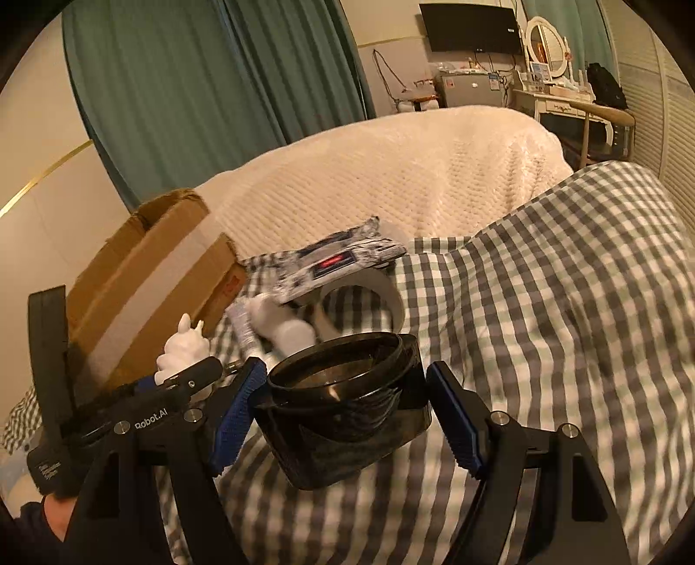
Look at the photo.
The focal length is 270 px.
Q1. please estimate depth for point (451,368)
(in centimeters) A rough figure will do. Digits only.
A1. 17

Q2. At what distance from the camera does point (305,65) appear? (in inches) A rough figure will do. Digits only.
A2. 61

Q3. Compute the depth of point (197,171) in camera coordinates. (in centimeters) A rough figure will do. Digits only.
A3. 124

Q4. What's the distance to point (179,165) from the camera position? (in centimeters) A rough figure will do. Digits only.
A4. 111

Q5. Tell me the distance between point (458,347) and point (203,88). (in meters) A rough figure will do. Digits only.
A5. 1.94

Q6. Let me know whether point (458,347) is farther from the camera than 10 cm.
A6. yes

